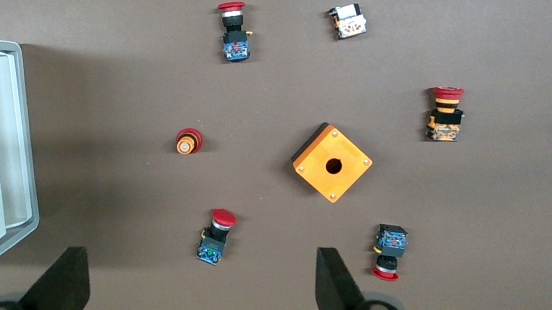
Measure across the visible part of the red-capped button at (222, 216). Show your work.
True size ≈ 3.7 cm
Edge pixels: (213, 212), (235, 223)
Size in the image = √((235 − 213)² + (223 − 212)²) = 25 px
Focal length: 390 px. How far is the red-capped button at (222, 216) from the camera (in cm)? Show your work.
Distance from the camera = focal length × true size ÷ size in the image = 390 × 3.7 ÷ 25 = 57.7 cm
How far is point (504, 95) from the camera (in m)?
0.551
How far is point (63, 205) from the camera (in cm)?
60.5
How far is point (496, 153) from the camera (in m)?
0.565
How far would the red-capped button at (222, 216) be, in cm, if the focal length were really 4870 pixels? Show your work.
Distance from the camera = focal length × true size ÷ size in the image = 4870 × 3.7 ÷ 25 = 720.8 cm
